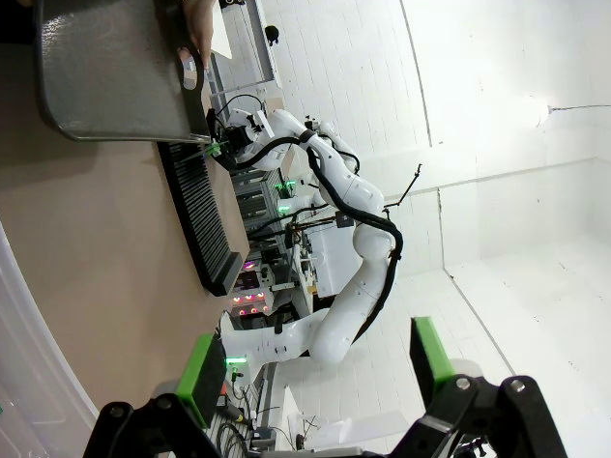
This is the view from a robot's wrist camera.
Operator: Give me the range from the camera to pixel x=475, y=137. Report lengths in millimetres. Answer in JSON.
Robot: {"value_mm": 3973}
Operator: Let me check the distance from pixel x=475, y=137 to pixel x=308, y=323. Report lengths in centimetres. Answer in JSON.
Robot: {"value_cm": 390.2}
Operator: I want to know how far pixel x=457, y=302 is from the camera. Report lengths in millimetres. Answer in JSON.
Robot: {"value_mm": 3955}
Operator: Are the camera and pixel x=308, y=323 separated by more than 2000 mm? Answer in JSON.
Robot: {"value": false}
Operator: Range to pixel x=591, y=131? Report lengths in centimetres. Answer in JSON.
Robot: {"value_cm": 370.2}
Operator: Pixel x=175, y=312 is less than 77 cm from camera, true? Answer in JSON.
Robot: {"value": true}
